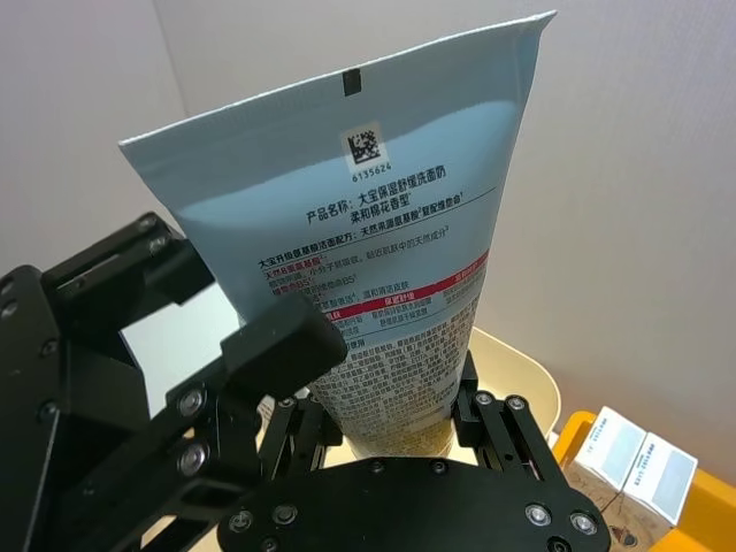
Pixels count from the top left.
Query: How far from the camera would you say the surface at [393, 515] is?
Result: 4.3 inches.
Query: Locate a pale-blue-and-white squeeze tube and estimate the distance from the camera (inches). Answer "n/a" if you can't see it.
Result: [380, 253], 3.7 inches
Query: Identify whichever of the surface at [684, 86] and the surface at [353, 484] lies farther from the camera.
Result: The surface at [684, 86].
